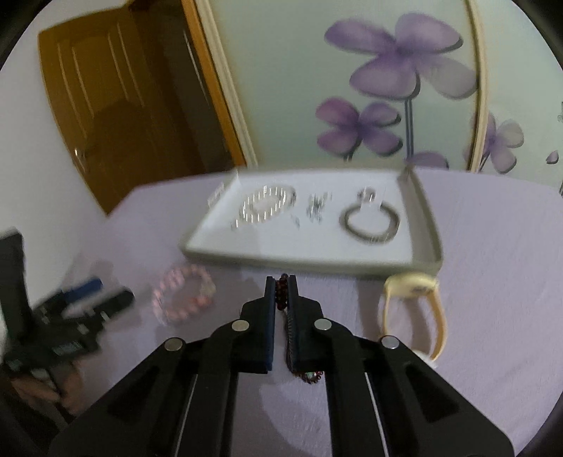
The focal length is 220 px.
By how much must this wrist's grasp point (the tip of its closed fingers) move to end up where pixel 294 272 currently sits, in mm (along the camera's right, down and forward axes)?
(13, 8, 86)

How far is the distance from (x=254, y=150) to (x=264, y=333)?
73.9 centimetres

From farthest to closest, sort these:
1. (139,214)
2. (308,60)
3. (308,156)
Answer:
1. (308,156)
2. (308,60)
3. (139,214)

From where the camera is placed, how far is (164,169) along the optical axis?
1478 mm

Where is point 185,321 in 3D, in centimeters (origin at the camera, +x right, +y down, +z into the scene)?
(-10.1, 9.9, 19.9)

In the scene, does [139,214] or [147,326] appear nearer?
[147,326]

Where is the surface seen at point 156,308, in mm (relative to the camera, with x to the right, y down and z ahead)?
(-145, 93, 211)

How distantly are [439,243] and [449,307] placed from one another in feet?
0.203

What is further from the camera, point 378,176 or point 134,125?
point 134,125

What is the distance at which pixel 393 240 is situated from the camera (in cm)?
21.8

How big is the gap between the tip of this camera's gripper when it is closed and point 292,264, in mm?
75

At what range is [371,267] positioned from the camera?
177 mm

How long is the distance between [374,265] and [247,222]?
180mm

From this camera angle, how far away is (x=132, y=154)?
116.1 cm

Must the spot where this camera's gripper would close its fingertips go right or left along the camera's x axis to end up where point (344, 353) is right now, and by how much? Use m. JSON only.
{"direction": "right", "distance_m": 0.021}

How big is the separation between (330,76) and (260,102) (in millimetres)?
235

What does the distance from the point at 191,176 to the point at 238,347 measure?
78.47 inches

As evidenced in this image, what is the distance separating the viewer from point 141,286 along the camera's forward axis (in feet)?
0.817

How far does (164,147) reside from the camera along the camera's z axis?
145.2 centimetres

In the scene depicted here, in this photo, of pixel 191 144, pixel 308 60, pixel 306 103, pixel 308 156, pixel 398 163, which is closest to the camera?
pixel 398 163

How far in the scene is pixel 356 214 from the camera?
26.1 cm

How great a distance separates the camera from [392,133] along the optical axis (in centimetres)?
56.1

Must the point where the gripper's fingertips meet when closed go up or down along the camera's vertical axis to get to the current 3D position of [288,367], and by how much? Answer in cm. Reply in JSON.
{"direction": "down", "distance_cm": 7.6}

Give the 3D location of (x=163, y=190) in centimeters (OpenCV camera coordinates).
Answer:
(-28.2, -9.2, 46.1)

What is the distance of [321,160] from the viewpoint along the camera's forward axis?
2.320 feet

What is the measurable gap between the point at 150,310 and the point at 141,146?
1.469 metres

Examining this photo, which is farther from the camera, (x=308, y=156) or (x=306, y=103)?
(x=308, y=156)
